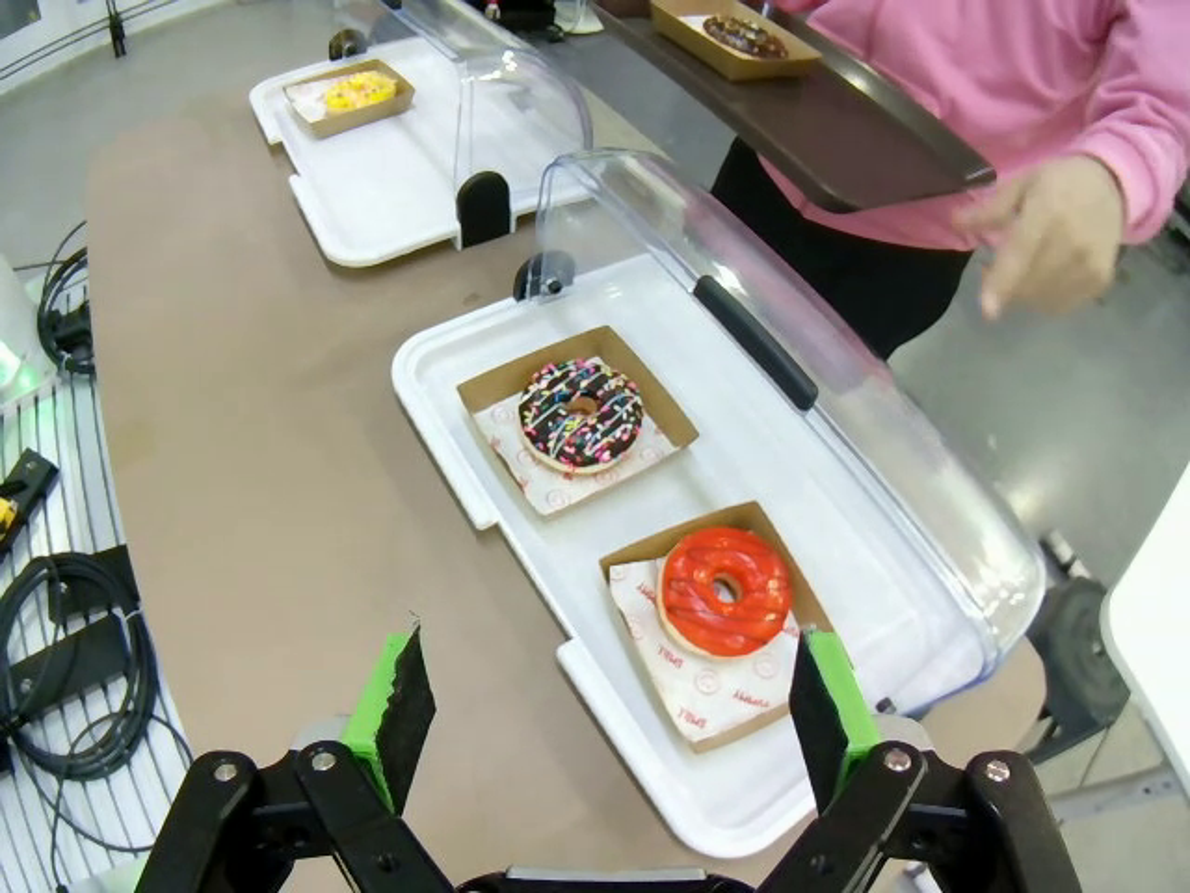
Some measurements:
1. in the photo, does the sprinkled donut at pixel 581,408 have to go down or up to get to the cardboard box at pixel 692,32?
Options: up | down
up
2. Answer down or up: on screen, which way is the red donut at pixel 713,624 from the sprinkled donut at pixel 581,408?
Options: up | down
down
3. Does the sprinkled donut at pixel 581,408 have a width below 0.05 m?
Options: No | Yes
No
